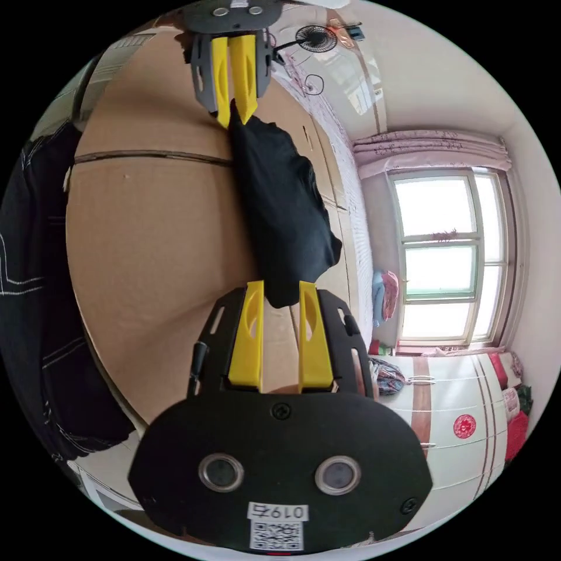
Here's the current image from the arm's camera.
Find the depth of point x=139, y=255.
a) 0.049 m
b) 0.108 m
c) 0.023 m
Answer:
b
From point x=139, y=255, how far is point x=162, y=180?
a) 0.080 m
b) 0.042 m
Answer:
a
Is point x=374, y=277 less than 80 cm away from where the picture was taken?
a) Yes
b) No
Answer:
b
